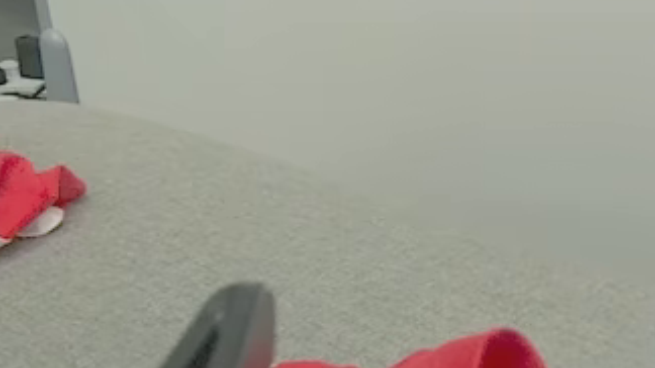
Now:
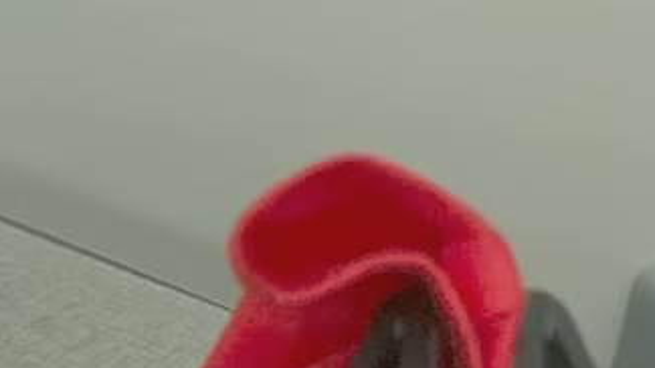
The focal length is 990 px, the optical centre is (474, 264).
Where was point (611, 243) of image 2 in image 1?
out of view
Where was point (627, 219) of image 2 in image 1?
out of view
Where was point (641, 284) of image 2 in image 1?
out of view
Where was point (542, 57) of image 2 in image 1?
out of view
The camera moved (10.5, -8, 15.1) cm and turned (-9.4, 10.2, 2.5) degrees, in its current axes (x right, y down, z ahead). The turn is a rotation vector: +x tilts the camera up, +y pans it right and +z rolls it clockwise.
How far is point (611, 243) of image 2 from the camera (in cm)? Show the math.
Match in image 1: out of view, so can't triangulate
Depth by eye: about 50.8 cm
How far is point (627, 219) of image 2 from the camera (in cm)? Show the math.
Match in image 1: out of view, so can't triangulate
Depth by eye: about 49.7 cm
